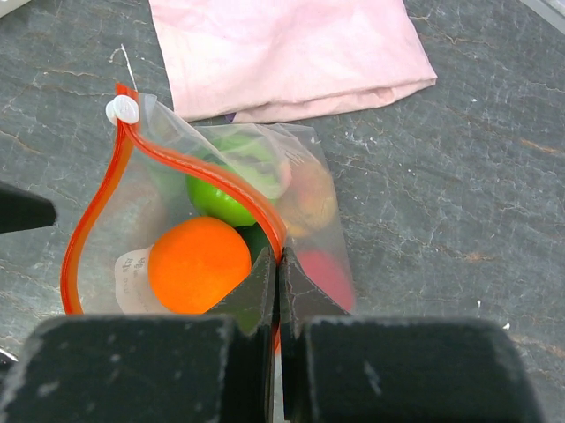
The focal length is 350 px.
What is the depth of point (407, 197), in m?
0.42
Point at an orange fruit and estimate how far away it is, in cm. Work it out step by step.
Pixel: (207, 246)
Endpoints: (157, 297), (235, 230)
Span in the image = √((235 - 157)² + (297 - 230)²) = 103 px
Real span ≈ 7.3 cm
Depth = focal length · real span / span in the image = 350 · 7.3 / 103 = 24.8 cm
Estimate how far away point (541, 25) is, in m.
0.46
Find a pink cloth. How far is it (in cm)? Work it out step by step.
Pixel: (269, 61)
Endpoints: (164, 61), (427, 61)
Span in the image = 427 - 164 = 263 px
Real span ≈ 30.5 cm
Depth = focal length · real span / span in the image = 350 · 30.5 / 263 = 40.6 cm
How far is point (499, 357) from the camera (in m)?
0.03
